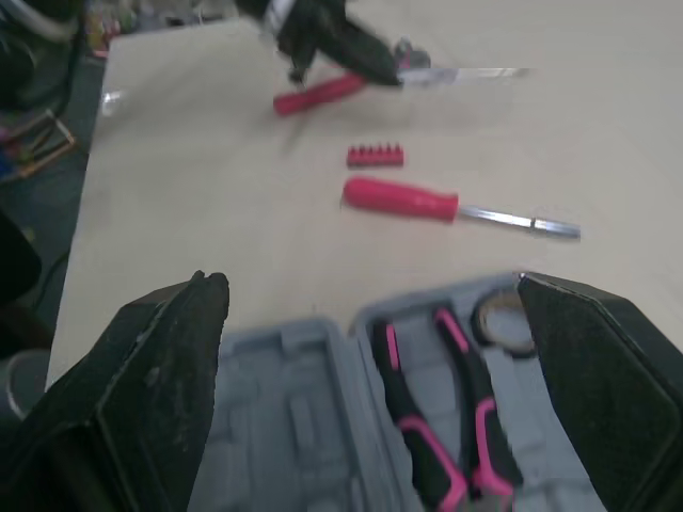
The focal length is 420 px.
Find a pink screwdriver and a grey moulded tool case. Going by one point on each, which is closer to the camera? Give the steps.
Pink screwdriver: pixel (395, 197), depth ≈ 31.1 cm
Grey moulded tool case: pixel (304, 437), depth ≈ 20.9 cm
Comparison: 20.9 < 31.1
Closer: grey moulded tool case
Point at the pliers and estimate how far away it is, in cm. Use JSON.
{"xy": [446, 485], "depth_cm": 18.8}
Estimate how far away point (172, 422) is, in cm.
6.6
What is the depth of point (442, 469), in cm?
19.2
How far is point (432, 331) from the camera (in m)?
0.248
